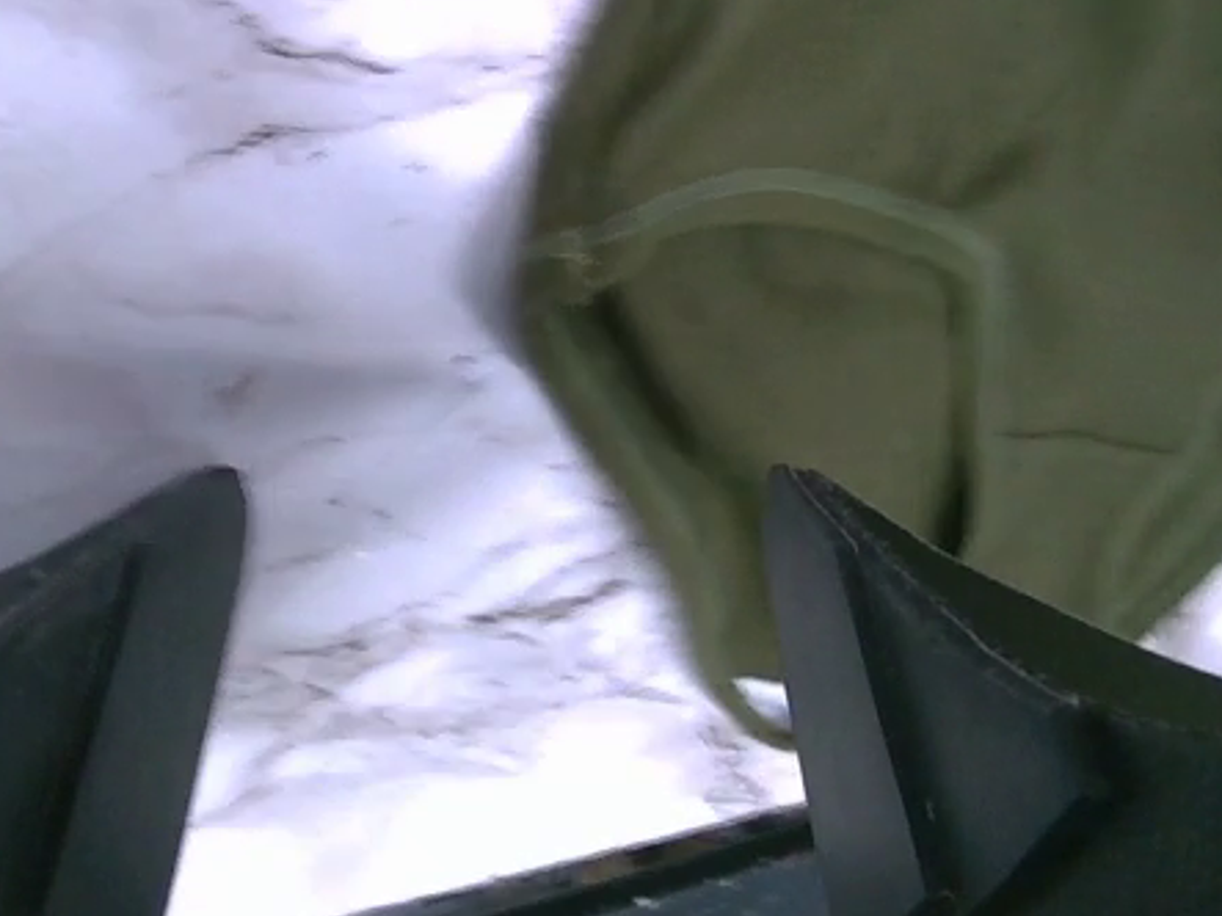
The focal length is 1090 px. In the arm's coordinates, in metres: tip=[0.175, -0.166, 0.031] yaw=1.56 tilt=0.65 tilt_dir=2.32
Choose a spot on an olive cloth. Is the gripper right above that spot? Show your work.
Olive cloth: at (975, 183)
Spot straight below the gripper: (434, 425)
Error right in the picture ~ 0.105 m
Error up in the picture ~ 0.025 m
Picture right, in the arm's axes = (cos(yaw), sin(yaw)) = (cos(1.56), sin(1.56)) = (0.011, 1.000)
Picture up, in the arm's axes = (-sin(yaw), cos(yaw)) = (-1.000, 0.011)
Move = error right * picture right + error up * picture up = 0.105 * (0.011, 1.000) + 0.025 * (-1.000, 0.011) = (-0.024, 0.105) m
Target = tip + move = (0.175, -0.166) + (-0.024, 0.105) = (0.151, -0.061) m
Distance to move = sqrt((-0.024)**2 + 0.105**2) = 0.108 m
Lined up (within 0.02 m)? 0.108 >= 0.02, so no
